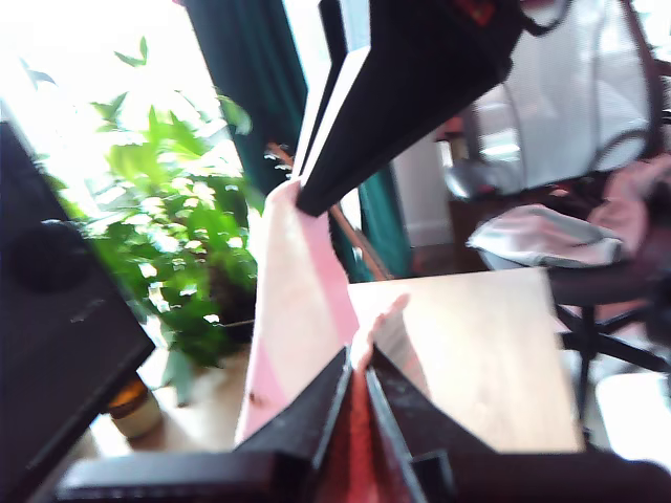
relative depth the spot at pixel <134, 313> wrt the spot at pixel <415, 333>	-11 cm
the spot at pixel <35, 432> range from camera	44 cm
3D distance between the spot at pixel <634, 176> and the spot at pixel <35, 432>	121 cm
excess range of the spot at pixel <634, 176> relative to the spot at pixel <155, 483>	104 cm
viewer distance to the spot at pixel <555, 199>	126 cm
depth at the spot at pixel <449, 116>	17 cm
